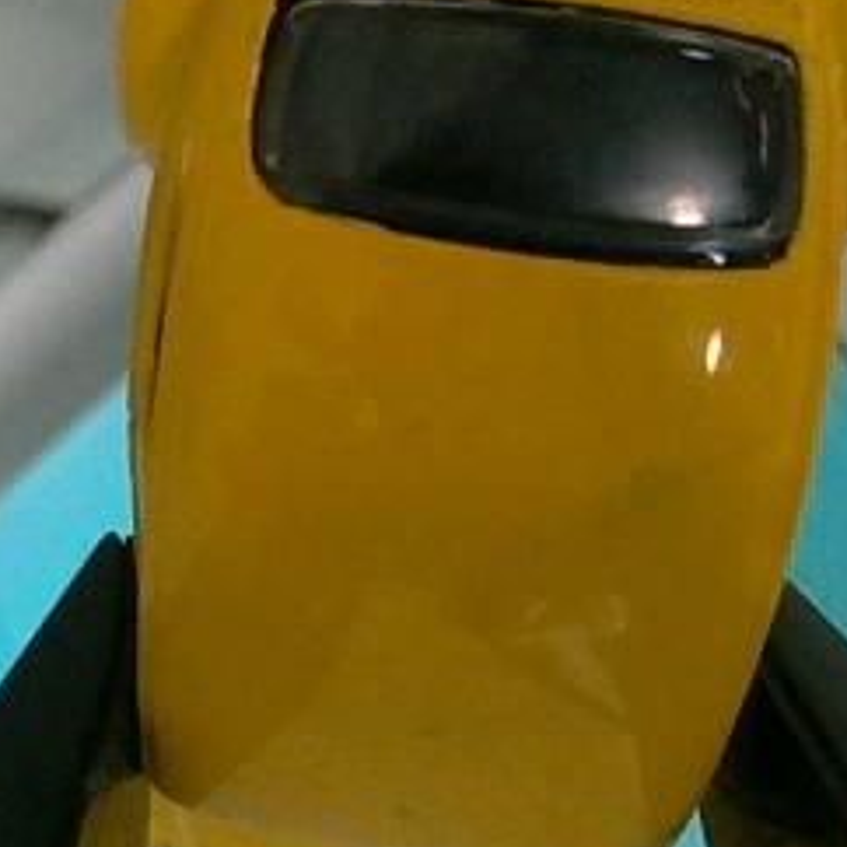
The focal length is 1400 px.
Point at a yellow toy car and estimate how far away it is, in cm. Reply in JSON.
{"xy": [526, 29], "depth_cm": 6.6}
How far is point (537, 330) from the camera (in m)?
0.066
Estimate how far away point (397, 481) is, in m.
0.068
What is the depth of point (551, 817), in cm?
7.6
